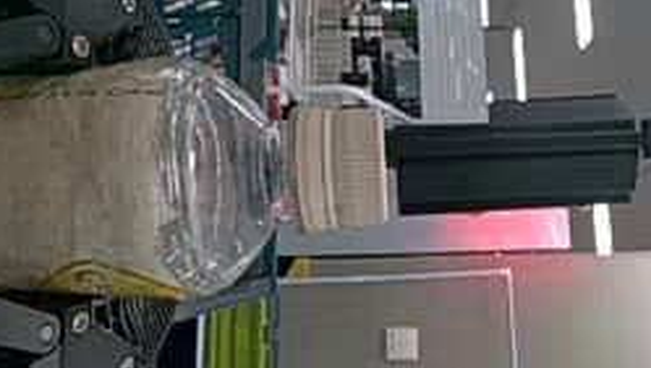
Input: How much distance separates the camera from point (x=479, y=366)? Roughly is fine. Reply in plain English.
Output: The z-distance from the camera to point (x=479, y=366) is 7 ft.
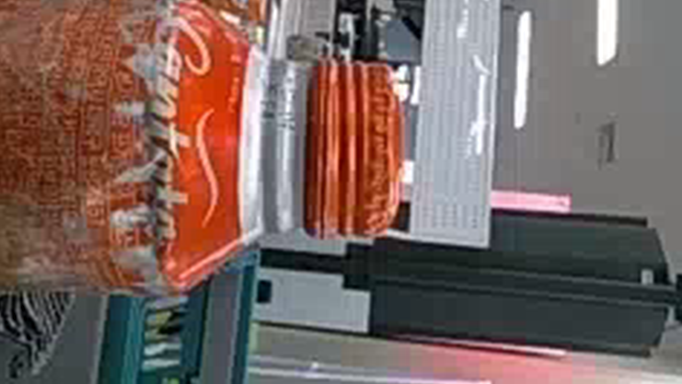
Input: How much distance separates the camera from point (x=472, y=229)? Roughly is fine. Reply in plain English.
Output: The z-distance from the camera to point (x=472, y=229) is 5 ft.
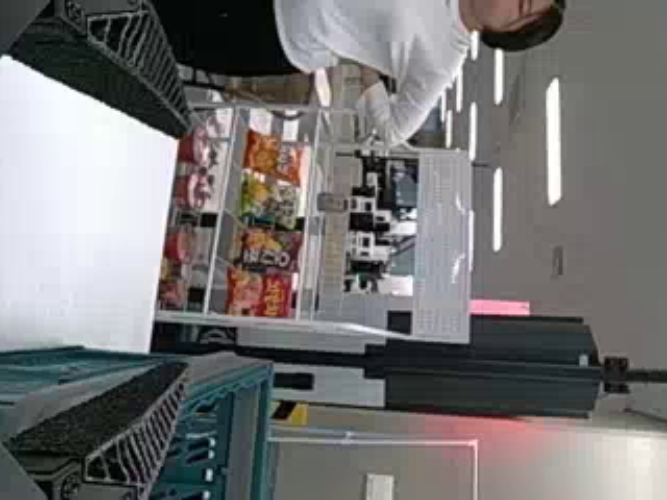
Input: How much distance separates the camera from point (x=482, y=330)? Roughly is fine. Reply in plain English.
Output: The z-distance from the camera to point (x=482, y=330) is 5 ft.
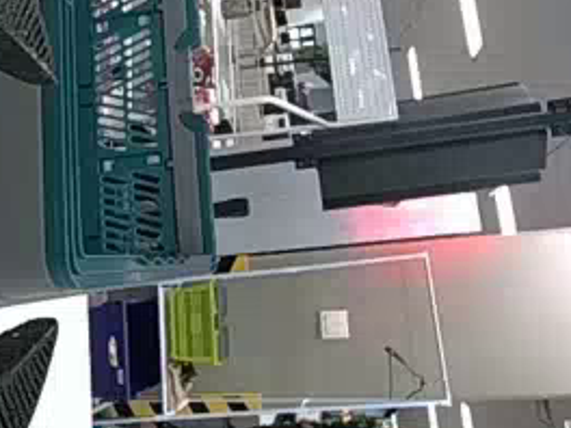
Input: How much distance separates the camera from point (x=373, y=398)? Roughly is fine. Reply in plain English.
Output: The z-distance from the camera to point (x=373, y=398) is 7 ft.
